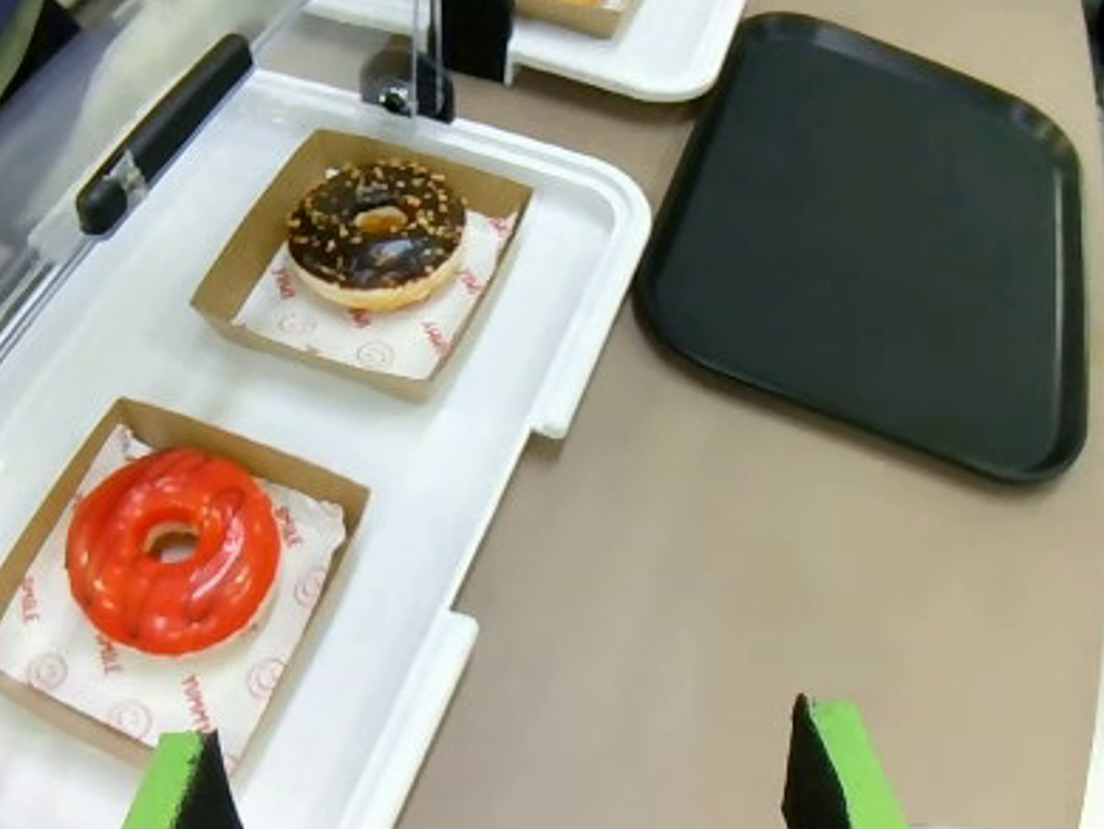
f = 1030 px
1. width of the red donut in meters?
0.090
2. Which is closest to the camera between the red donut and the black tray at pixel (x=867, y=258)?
red donut
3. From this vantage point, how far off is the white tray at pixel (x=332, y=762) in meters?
0.396
